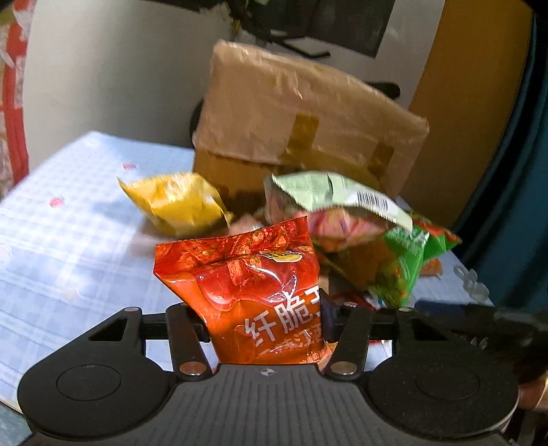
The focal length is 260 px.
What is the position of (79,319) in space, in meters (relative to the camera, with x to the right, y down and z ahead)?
(-0.166, 0.077, 0.167)

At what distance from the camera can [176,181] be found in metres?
0.248

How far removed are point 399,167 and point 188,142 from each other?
149.6 cm

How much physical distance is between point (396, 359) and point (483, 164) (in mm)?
807

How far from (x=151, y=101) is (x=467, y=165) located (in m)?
1.421

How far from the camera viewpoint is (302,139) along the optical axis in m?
0.276

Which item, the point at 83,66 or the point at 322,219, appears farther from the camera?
the point at 83,66

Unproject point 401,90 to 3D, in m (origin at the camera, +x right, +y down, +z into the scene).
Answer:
(0.669, -0.708, 1.019)

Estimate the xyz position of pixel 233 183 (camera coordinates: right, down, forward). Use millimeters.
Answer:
(-44, -59, 307)

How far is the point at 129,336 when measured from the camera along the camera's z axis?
0.072 m

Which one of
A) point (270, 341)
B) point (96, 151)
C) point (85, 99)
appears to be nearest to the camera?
point (270, 341)

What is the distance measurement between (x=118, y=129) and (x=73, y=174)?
3.022 feet

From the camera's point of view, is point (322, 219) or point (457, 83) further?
point (457, 83)

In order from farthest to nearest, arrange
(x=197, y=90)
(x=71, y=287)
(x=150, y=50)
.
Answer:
(x=197, y=90) → (x=150, y=50) → (x=71, y=287)

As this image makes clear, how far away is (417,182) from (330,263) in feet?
1.929

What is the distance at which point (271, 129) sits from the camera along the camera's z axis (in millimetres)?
268

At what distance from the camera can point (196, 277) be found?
0.107 meters

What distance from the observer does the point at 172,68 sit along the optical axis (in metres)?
1.102

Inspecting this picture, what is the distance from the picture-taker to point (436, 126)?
58.6 cm

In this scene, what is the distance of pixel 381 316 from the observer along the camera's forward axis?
9.3 centimetres

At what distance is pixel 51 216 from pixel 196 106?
1.393 meters

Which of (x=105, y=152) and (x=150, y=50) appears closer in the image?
(x=105, y=152)

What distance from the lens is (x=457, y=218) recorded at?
65.0 centimetres
